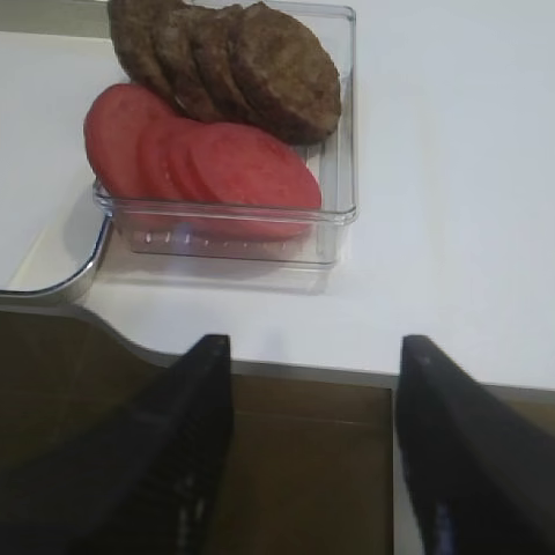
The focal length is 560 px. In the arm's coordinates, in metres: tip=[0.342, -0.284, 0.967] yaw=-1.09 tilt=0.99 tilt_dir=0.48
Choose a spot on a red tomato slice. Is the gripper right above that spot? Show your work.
Red tomato slice: at (124, 109)
Going straight down, the gripper lands at: (314, 519)
Gap right in the image ≈ -0.102 m
Gap up in the image ≈ 0.191 m
Image right, in the arm's axes = (cos(yaw), sin(yaw)) = (cos(-1.09), sin(-1.09)) = (0.462, -0.887)
Image up, in the arm's axes = (-sin(yaw), cos(yaw)) = (0.887, 0.462)
Move = gap right × image right + gap up × image up = -0.102 × (0.462, -0.887) + 0.191 × (0.887, 0.462) = (0.122, 0.179) m
Target = tip + move = (0.342, -0.284) + (0.122, 0.179) = (0.464, -0.105) m
Distance to move = √(0.122² + 0.179²) = 0.217 m
Lined up (within 0.02 m)? 0.217 ≥ 0.02, so no
